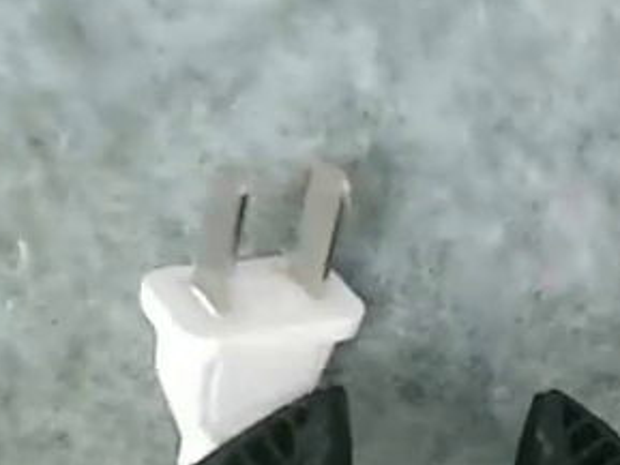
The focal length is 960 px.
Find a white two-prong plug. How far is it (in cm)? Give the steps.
Position in the image: (247, 331)
Endpoints: (155, 327), (361, 301)
Apparent size = √((361 − 155)² + (327 − 301)²) = 208 px
Real size ≈ 2.5 cm
Distance from the camera = focal length × real size ÷ apparent size = 960 × 2.5 ÷ 208 = 11.5 cm
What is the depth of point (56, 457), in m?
0.127
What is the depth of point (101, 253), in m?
0.119
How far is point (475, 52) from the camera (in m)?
0.115
